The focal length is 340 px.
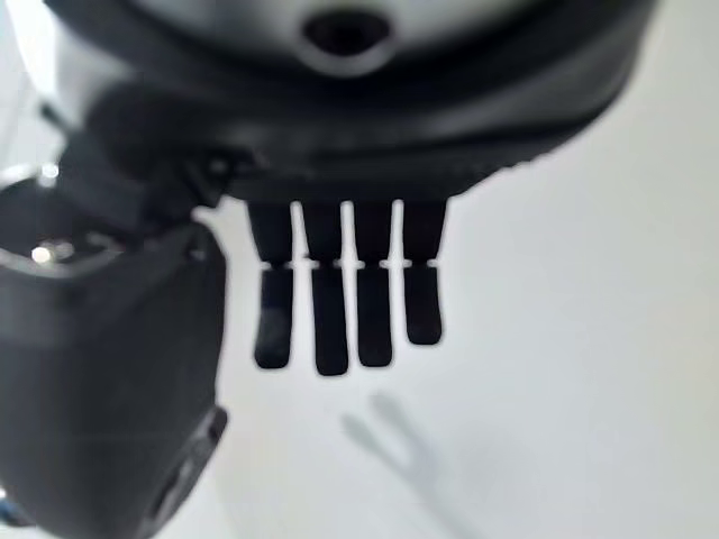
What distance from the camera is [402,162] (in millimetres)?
62

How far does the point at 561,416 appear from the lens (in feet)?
1.148

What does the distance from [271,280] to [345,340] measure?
0.136ft

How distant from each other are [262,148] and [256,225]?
75mm

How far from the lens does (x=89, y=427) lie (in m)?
0.062

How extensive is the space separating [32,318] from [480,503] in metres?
0.454

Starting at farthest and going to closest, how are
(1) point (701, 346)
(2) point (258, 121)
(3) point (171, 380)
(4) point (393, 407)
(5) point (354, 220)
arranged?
(4) point (393, 407) > (1) point (701, 346) > (5) point (354, 220) > (3) point (171, 380) > (2) point (258, 121)

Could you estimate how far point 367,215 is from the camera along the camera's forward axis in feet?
0.357

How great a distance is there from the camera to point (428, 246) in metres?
0.119

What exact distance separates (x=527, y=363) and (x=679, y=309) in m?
0.143

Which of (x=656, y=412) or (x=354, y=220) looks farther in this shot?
(x=656, y=412)

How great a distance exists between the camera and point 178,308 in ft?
0.229

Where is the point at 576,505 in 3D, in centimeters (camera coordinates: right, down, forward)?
(21.0, 21.7, 32.5)

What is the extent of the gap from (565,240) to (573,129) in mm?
378

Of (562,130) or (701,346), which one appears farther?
(701,346)

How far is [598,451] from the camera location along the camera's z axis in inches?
12.74

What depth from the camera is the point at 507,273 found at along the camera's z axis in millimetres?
414

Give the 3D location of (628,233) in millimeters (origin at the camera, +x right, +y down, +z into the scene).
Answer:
(277, -49, 348)

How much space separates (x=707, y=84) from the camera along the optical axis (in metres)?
0.337

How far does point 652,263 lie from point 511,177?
178 mm

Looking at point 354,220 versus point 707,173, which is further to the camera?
point 707,173

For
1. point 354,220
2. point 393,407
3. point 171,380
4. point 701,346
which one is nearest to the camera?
point 171,380

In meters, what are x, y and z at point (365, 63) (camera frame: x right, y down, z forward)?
(0.001, -0.030, 0.047)
